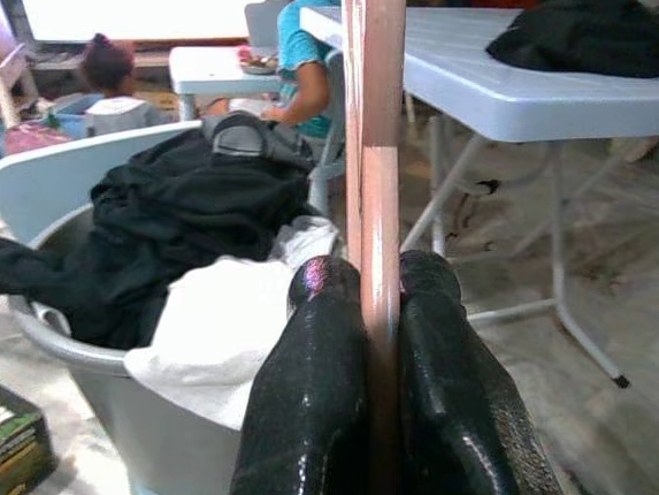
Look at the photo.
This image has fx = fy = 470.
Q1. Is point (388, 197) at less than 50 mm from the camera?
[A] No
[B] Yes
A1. A

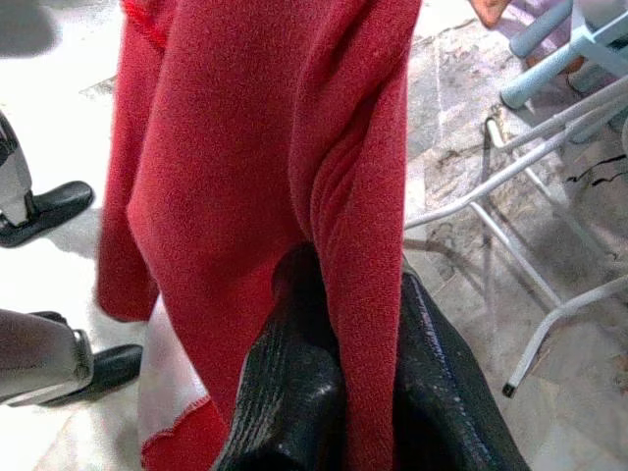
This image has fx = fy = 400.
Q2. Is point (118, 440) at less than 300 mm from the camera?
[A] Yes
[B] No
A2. B

